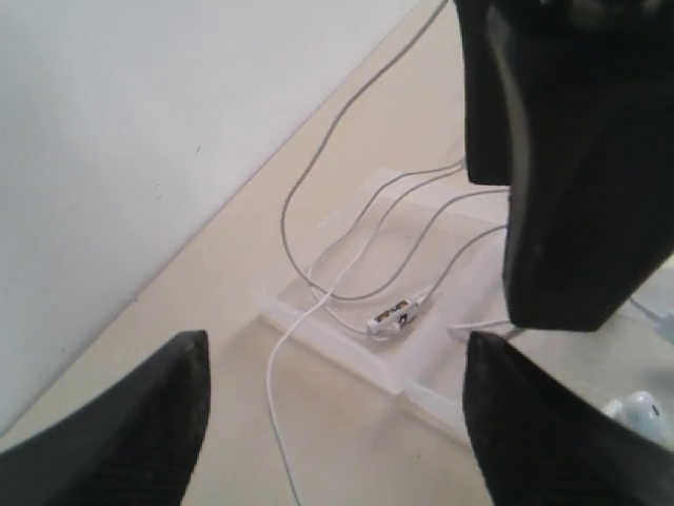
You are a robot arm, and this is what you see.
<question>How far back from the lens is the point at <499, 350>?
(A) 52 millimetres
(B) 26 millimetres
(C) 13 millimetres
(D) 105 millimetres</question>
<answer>D</answer>
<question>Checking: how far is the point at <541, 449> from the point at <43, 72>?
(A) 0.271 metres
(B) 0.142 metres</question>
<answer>A</answer>
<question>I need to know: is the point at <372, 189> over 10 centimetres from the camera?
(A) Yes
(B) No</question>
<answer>A</answer>
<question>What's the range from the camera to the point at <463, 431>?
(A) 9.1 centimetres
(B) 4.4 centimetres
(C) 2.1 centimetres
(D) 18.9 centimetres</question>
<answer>D</answer>
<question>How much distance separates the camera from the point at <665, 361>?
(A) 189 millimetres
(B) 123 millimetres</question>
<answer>A</answer>
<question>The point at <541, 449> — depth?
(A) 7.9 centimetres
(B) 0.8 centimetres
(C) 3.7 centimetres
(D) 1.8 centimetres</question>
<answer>A</answer>
